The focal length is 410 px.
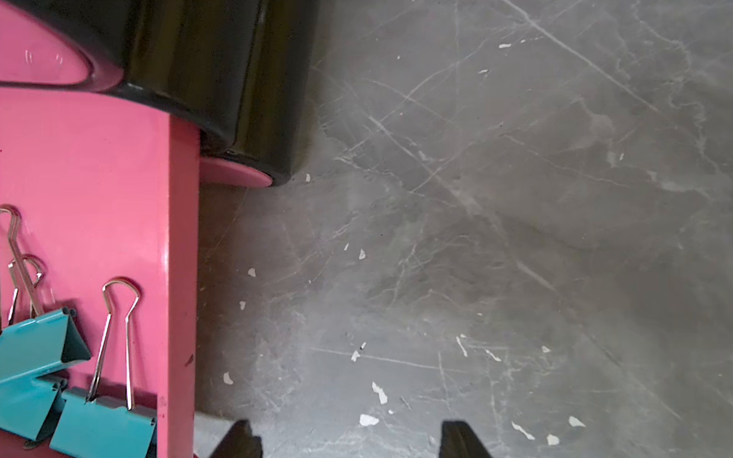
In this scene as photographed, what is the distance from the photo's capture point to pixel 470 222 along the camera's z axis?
0.216m

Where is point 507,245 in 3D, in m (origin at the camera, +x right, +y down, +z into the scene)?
(0.070, 0.007, 0.212)

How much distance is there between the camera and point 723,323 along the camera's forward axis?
19.3 cm

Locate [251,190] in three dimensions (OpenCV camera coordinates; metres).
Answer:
(-0.068, -0.022, 0.237)

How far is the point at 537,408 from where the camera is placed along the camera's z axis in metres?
0.200

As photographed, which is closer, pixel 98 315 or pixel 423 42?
pixel 98 315

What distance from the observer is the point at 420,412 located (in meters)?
0.208

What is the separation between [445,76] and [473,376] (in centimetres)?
14.8

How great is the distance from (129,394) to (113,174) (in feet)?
0.320

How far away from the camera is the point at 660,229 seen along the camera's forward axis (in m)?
0.202

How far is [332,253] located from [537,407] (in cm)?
12.1

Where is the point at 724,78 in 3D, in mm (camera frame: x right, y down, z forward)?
(173, -69, 206)

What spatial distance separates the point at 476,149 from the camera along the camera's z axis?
220mm

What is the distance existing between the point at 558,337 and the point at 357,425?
0.106 m

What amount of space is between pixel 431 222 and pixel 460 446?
5.53 inches

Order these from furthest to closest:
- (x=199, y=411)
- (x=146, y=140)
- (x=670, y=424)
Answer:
1. (x=199, y=411)
2. (x=670, y=424)
3. (x=146, y=140)

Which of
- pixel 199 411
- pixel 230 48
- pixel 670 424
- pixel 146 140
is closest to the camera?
pixel 230 48

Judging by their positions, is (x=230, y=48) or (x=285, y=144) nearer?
(x=230, y=48)

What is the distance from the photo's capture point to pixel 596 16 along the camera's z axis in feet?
0.720

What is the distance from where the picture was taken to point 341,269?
0.731ft

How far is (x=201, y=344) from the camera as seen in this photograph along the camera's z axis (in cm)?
23.0

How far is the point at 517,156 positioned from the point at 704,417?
13.3cm
